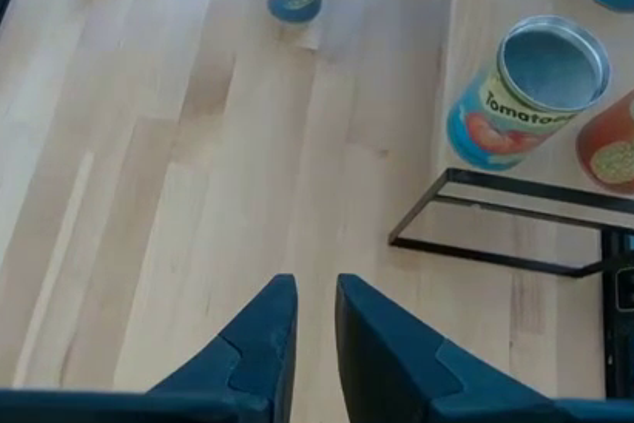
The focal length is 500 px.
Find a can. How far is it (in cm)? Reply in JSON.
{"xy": [542, 82], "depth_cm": 30.9}
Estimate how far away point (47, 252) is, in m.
0.513
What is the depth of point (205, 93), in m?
0.575
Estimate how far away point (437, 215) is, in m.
0.535
